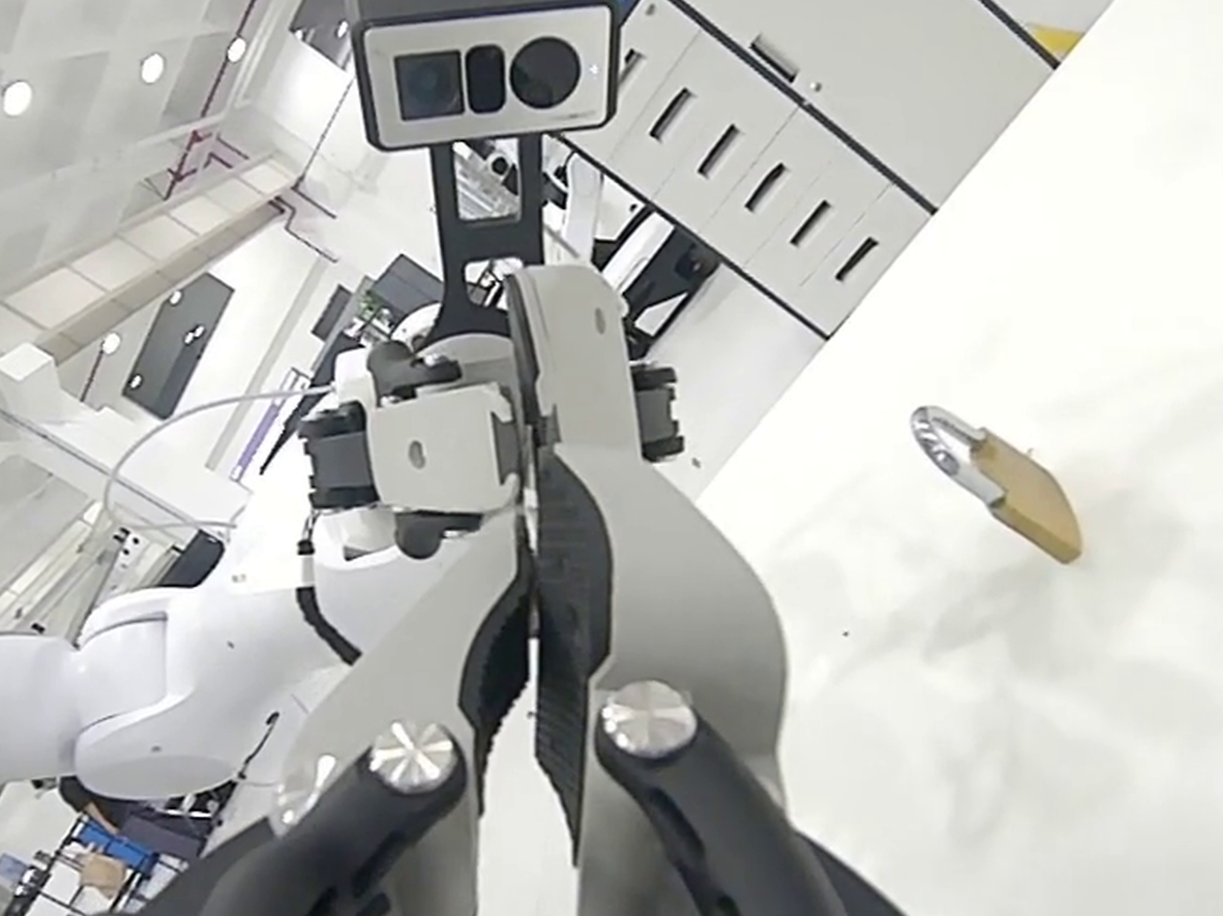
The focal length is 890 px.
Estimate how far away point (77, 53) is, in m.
4.75
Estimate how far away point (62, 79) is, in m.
4.79
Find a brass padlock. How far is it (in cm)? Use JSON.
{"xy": [1008, 483], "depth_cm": 28.8}
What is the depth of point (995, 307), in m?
0.41
